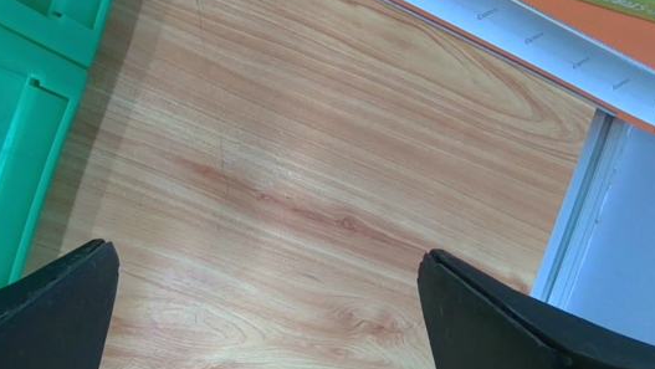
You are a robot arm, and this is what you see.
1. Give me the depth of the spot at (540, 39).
35.7 cm
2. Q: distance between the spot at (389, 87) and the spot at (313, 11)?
6.3 cm
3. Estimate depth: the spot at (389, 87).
32.4 cm
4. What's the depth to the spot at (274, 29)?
29.5 cm
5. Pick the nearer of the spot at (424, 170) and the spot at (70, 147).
The spot at (70, 147)
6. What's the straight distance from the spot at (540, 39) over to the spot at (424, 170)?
11.4 cm
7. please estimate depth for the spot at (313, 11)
30.3 cm
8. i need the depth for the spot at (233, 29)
28.6 cm
